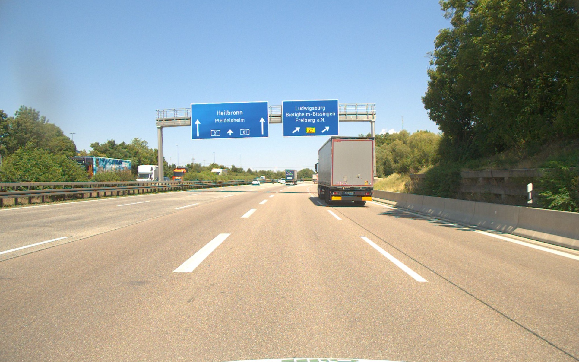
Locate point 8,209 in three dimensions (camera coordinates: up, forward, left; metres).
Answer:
(-1.42, 22.99, 13.49)

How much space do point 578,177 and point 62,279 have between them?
13.1 m

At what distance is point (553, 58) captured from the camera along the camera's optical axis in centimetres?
1733

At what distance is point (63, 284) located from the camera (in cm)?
699

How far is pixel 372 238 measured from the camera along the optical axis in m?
13.2

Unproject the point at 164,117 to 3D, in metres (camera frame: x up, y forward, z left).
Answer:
(6.76, 57.02, 15.25)

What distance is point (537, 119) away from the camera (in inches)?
748

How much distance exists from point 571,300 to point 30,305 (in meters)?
6.82

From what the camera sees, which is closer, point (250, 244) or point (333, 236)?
point (250, 244)

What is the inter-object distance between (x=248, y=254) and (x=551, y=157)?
11896mm

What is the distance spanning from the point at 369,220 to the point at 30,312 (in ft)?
48.6

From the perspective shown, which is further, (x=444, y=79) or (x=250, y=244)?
(x=444, y=79)

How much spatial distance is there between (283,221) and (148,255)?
8.80 metres

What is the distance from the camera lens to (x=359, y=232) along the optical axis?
14.6 meters

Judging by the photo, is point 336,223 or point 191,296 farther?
point 336,223

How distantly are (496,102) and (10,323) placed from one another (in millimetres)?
20035

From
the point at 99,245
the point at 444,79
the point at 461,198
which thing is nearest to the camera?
the point at 99,245

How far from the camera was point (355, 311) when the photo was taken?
575 centimetres

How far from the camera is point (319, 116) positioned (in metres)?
56.4

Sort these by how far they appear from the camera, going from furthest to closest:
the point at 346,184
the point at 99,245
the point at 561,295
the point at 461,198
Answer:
1. the point at 346,184
2. the point at 461,198
3. the point at 99,245
4. the point at 561,295

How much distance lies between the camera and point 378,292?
6.84 metres

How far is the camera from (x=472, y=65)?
23083 millimetres

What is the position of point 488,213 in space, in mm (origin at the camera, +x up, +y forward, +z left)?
(-1188, 17101, -6831)
